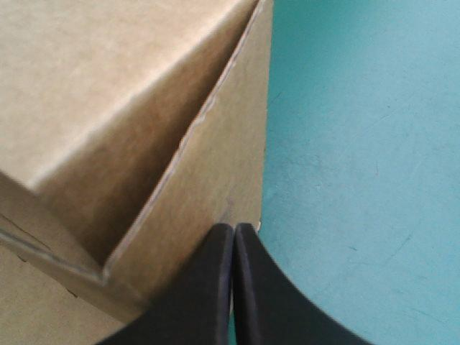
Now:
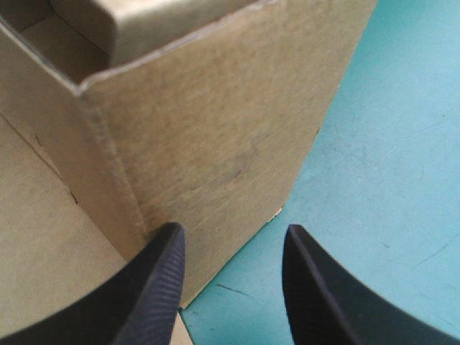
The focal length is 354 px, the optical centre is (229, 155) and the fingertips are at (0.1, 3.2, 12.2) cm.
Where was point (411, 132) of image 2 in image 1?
[360, 130]
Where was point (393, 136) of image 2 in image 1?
[344, 137]
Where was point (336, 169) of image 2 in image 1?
[295, 181]
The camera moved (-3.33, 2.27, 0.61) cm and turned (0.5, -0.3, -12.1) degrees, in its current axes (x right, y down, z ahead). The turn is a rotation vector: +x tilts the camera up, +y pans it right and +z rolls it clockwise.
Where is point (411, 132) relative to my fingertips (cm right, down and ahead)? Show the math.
Same point in image 1: (360, 130)
Lens distortion: small
Corrected for the turn = (360, 130) rotated by (-0.5, 0.3, 12.1) degrees = (364, 161)
Disparity in x = 364 − 411 = -47 px
Pixels from centre = 364 − 229 = 135 px
Depth = (focal length × move right − pixels from centre × move ahead) / disparity = (354 × (-3.33) − 135 × 0.61) / (-47) = (-1178.82 − 82.35) / (-47) = -1261.17 / (-47) = 26.8 cm
Right of the camera ≈ 13.6 cm
Down from the camera ≈ -1.7 cm
From the fingertips = (right, down, depth) − fingertips = (13.6, -1.7, 26.8) − (0.1, 3.2, 12.2) = (13.5, -4.9, 14.6) cm
Would the fingertips close on that exact spot? no
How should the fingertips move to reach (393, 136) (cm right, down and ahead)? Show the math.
Same point in image 1: (344, 137)
Lens distortion: small
Corrected for the turn = (344, 137) rotated by (-0.5, 0.3, 12.1) degrees = (347, 165)
Disparity in x = 347 − 393 = -46 px
Pixels from centre = 347 − 229 = 118 px
Depth = (focal length × move right − pixels from centre × move ahead) / disparity = (354 × (-3.33) − 118 × 0.61) / (-46) = (-1178.82 − 71.98) / (-46) = -1250.8 / (-46) = 27.2 cm
Right of the camera = (x − centre x) × depth / focal length = (393 − 229) × 27.2 / 354 = 12.6 cm
Down from the camera = (y − centre y) × depth / focal length = (136 − 155) × 27.2 / 354 = -1.5 cm
From the fingertips = (right, down, depth) − fingertips = (12.6, -1.5, 27.2) − (0.1, 3.2, 12.2) = (12.5, -4.7, 15.0) cm
Would the fingertips close on that exact spot? no
